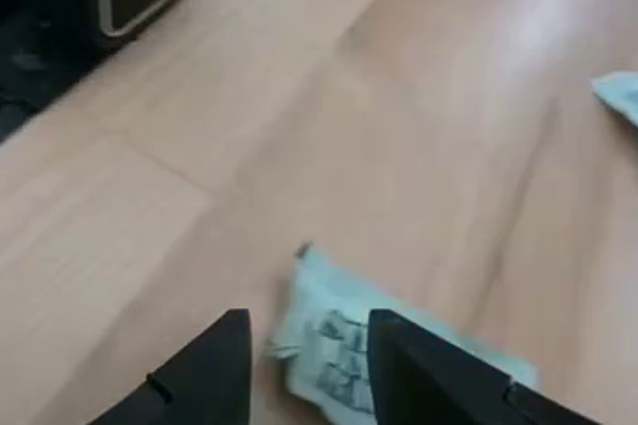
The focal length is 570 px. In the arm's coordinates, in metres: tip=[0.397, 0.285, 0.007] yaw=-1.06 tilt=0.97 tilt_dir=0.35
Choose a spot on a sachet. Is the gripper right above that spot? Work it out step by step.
Sachet: at (346, 355)
Where the gripper would land: (299, 343)
Error right in the picture ≈ 0.009 m
Error up in the picture ≈ -0.002 m
Picture right, in the arm's axes = (cos(yaw), sin(yaw)) = (cos(-1.06), sin(-1.06)) = (0.489, -0.872)
Picture up, in the arm's axes = (-sin(yaw), cos(yaw)) = (0.872, 0.489)
Move = error right * picture right + error up * picture up = 0.009 * (0.489, -0.872) + (-0.002) * (0.872, 0.489) = (0.003, -0.009) m
Goal = tip + move = (0.397, 0.285) + (0.003, -0.009) = (0.400, 0.276) m
Length of the move = sqrt(0.003^2 + (-0.009)^2) = 0.009 m
Lined up (within 0.02 m)? 0.009 < 0.02, so yes
